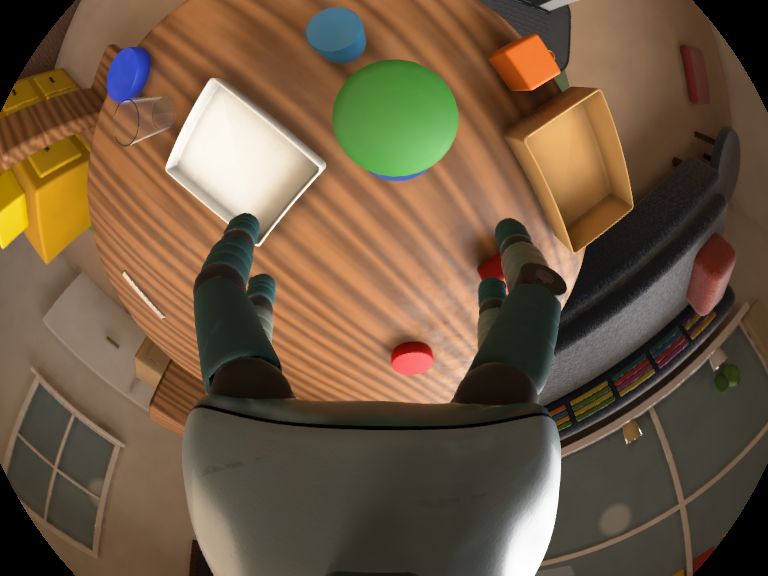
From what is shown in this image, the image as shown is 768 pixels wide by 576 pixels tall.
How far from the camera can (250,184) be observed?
326mm

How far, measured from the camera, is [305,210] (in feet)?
1.193

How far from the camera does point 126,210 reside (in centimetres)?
32.1

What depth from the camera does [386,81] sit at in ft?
0.404

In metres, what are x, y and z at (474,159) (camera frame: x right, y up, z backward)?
(0.128, 0.182, -0.314)

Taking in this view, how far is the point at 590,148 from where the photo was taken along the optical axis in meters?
0.273

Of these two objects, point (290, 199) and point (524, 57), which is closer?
point (524, 57)

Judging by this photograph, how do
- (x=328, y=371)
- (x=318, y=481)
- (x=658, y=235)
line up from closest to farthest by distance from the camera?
(x=318, y=481) < (x=328, y=371) < (x=658, y=235)

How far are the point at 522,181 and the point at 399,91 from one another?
0.949ft

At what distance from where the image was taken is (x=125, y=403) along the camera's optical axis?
1.343 metres

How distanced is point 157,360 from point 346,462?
1948mm

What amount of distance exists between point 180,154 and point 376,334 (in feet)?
1.700

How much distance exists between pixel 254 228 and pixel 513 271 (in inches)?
4.33

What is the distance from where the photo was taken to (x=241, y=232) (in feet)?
0.307

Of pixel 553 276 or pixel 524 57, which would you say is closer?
pixel 553 276

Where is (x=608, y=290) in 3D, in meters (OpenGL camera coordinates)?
(1.179, -0.013, -0.970)

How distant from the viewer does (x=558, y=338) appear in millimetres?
1070

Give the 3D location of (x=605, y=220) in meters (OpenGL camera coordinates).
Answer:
(0.379, 0.116, -0.308)

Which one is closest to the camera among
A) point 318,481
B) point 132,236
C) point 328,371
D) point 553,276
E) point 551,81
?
point 318,481

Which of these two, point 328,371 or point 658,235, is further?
point 658,235

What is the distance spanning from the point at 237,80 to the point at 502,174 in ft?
1.338

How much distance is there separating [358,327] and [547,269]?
47.7cm

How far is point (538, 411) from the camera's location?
35mm
